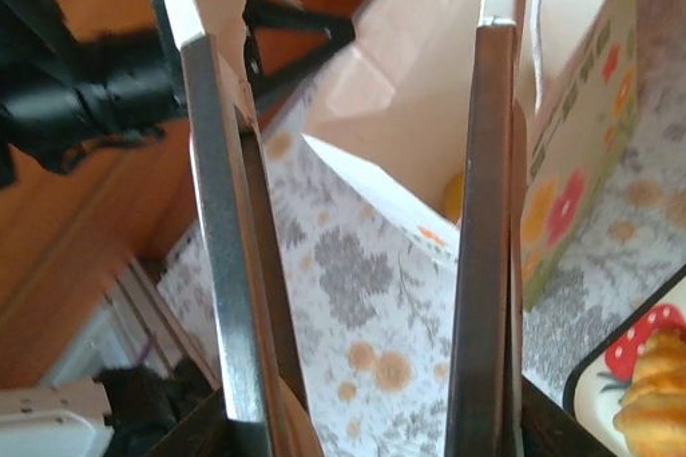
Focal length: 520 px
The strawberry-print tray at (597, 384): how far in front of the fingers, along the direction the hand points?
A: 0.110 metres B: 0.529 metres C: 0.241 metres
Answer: C: 0.241 metres
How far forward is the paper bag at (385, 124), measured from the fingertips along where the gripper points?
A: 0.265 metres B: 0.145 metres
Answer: A: 0.265 metres
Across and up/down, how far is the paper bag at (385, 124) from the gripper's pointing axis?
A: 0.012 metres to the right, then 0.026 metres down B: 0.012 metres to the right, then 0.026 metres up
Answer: A: 0.012 metres to the right, then 0.026 metres down
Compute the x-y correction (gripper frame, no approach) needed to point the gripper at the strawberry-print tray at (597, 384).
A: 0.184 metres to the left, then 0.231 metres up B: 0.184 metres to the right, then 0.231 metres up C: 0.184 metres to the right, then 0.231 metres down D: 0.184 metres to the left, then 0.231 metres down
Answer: C: 0.184 metres to the right, then 0.231 metres down
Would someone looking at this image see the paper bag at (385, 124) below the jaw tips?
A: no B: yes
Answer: A: no
